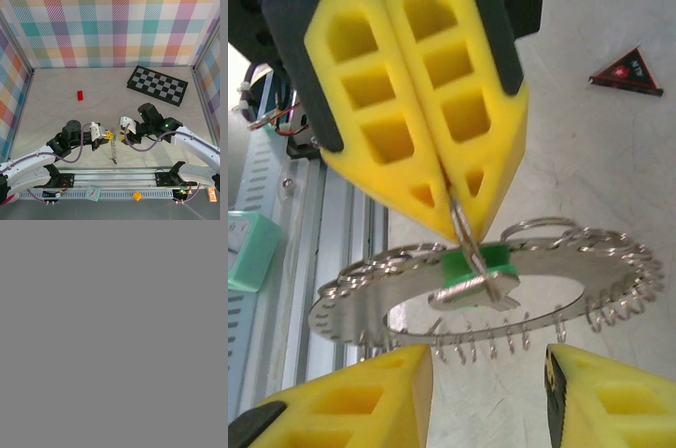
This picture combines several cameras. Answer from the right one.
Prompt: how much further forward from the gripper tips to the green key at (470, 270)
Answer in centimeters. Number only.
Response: 1.3

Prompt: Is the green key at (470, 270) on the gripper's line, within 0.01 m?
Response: no

